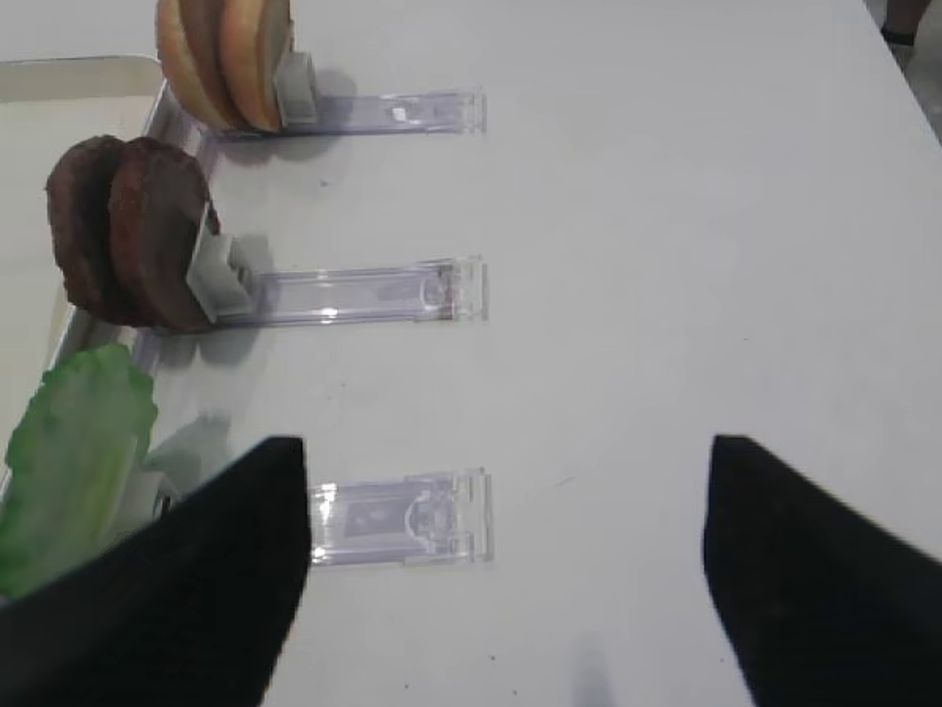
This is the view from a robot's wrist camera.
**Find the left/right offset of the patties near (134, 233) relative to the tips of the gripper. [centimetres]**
Left by 15.3cm

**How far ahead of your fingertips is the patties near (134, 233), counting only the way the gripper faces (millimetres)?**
~209mm

